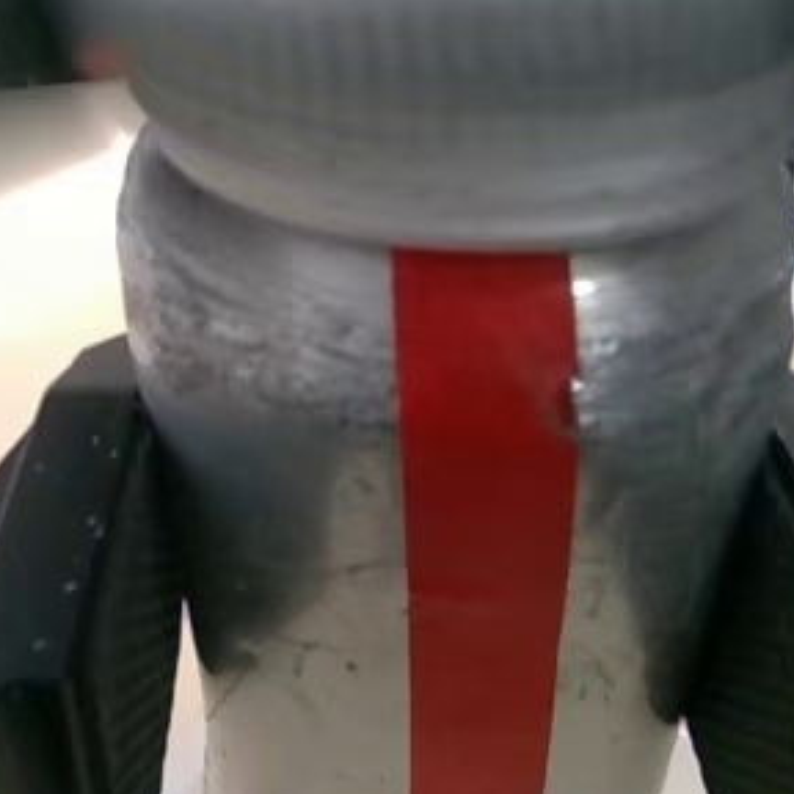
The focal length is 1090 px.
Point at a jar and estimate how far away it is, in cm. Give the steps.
Pixel: (448, 583)
Opposite edges: (136, 359), (787, 359)
Span in pixels = 787 - 136 = 651 px
Physical span ≈ 4.0 cm
Depth = focal length * physical span / span in pixels = 1090 * 4.0 / 651 = 6.7 cm
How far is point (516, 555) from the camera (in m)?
0.063
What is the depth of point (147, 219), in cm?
6.5
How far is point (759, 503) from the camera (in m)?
0.070
